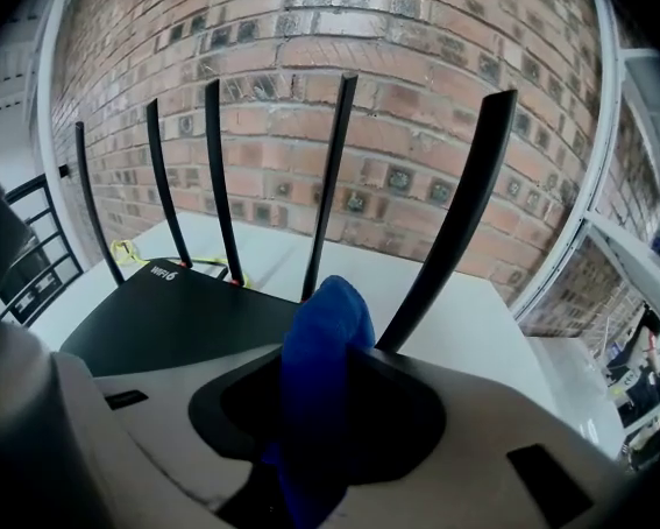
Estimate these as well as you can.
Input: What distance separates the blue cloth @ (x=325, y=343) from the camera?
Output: About 3.5 in.
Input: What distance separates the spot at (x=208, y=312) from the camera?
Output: About 5.6 in.
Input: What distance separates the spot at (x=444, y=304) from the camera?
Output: About 10.7 in.
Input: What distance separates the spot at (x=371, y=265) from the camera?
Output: About 12.9 in.
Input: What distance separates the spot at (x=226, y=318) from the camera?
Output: About 5.6 in.
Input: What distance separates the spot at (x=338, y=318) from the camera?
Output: About 4.0 in.
